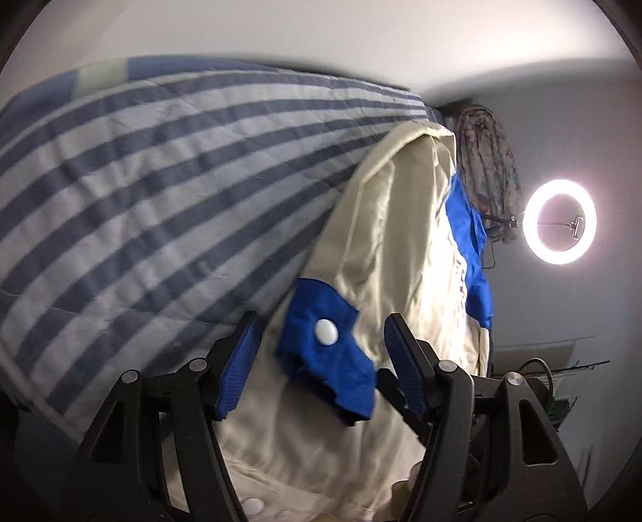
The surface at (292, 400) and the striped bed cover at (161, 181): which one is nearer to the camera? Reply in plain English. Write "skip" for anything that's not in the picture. It looks like the striped bed cover at (161, 181) is nearer.
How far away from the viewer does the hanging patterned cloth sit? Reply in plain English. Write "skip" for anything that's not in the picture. Around 96.6 centimetres.
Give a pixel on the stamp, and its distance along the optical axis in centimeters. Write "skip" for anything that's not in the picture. skip
